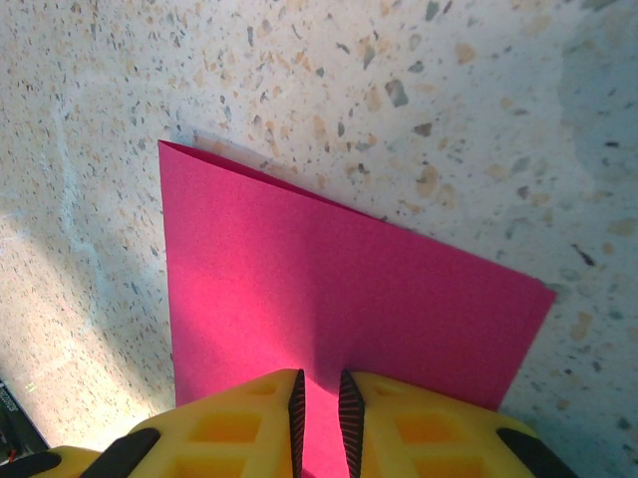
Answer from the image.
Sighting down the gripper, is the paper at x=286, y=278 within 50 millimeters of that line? yes
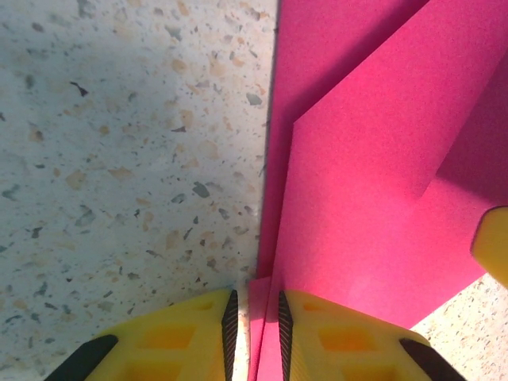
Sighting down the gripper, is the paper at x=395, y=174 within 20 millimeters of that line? no
